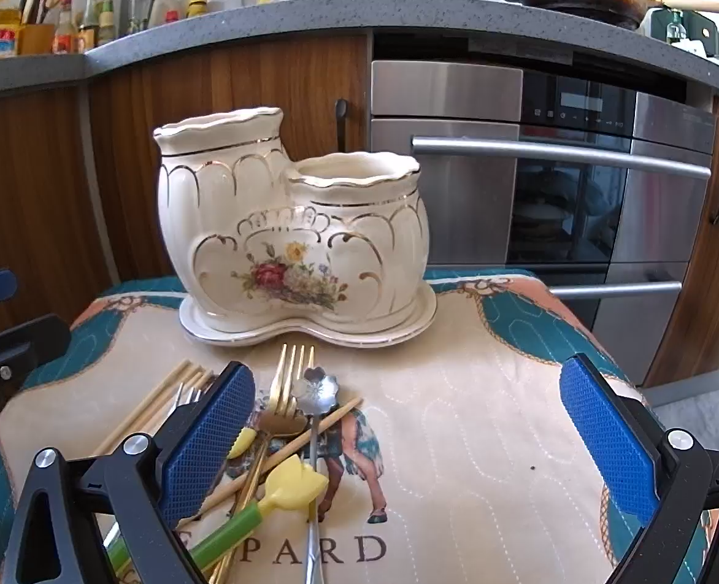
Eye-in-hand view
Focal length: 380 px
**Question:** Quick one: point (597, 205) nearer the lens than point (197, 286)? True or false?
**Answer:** False

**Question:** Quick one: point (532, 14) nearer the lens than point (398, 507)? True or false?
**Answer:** False

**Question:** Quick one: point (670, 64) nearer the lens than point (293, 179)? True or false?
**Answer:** False

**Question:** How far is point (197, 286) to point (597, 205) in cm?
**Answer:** 54.1 cm

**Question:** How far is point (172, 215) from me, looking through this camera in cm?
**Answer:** 19.6 cm

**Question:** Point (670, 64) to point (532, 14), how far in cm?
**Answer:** 23.6 cm

